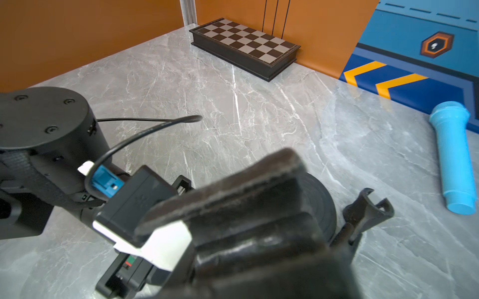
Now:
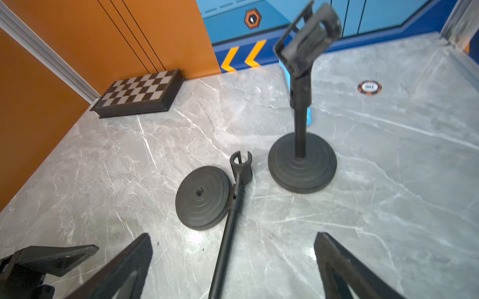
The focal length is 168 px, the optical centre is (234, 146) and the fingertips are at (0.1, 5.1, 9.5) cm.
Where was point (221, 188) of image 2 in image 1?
[327, 215]
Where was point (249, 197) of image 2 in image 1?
[356, 250]
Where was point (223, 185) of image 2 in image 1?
[330, 212]
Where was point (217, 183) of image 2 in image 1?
[323, 205]
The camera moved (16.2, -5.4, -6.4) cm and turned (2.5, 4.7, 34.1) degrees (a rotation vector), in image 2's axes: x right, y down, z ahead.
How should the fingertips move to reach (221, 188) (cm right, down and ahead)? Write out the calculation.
Same point in image 1: (327, 215)
Lens distortion: small
Corrected for the turn = (327, 215) rotated by (-2.5, -4.7, -34.1) degrees = (335, 161)
Shift in x = 335 - 221 = 114 px
Pixels from centre = 335 - 234 = 101 px
Depth = (focal length × move right - pixels from centre × move ahead) / shift = (168 × 16.2 - 101 × (-6.4)) / 114 = (2721.6 - (-646.4)) / 114 = 3368 / 114 = 29.5 cm
Right of the camera ≈ -2.3 cm
Down from the camera ≈ 7.0 cm
From the fingertips = (right, down, depth) - fingertips = (-2.3, 7.0, 29.5) - (0.1, 5.1, 9.5) = (-2.4, 1.9, 20.0) cm
Between the fingers? no
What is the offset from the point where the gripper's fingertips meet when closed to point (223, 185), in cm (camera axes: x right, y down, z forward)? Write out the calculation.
Same point in image 1: (330, 212)
Lens distortion: small
Corrected for the turn = (330, 212) rotated by (-2.5, -4.7, -34.1) degrees = (335, 157)
Shift in x = 335 - 223 = 112 px
Pixels from centre = 335 - 234 = 101 px
Depth = (focal length × move right - pixels from centre × move ahead) / shift = (168 × 16.2 - 101 × (-6.4)) / 112 = (2721.6 - (-646.4)) / 112 = 3368 / 112 = 30.1 cm
Right of the camera ≈ -1.9 cm
Down from the camera ≈ 6.5 cm
From the fingertips = (right, down, depth) - fingertips = (-1.9, 6.5, 30.1) - (0.1, 5.1, 9.5) = (-2.0, 1.4, 20.6) cm
Between the fingers? no
